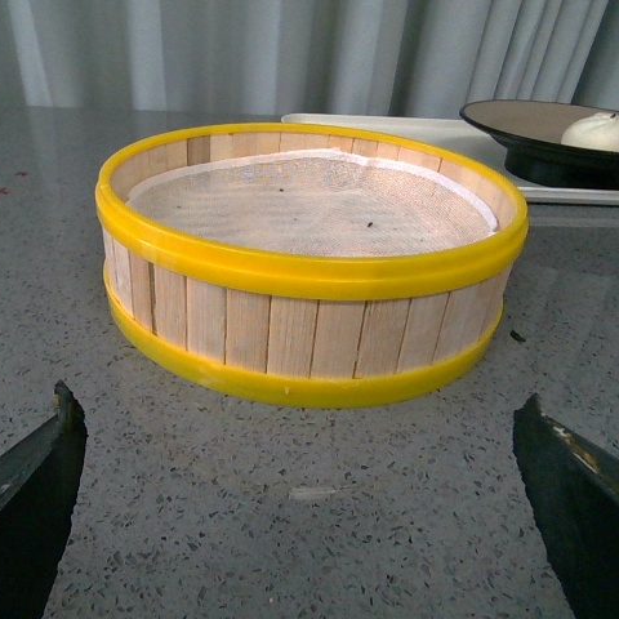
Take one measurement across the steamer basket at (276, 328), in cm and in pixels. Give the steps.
True span: about 17.6 cm
Opposite edges: (106, 253), (507, 277)
Span in the image = sqrt((507 - 106)^2 + (277 - 253)^2) = 402 px
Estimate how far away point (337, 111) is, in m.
0.725
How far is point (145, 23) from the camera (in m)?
0.653
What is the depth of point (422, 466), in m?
0.190
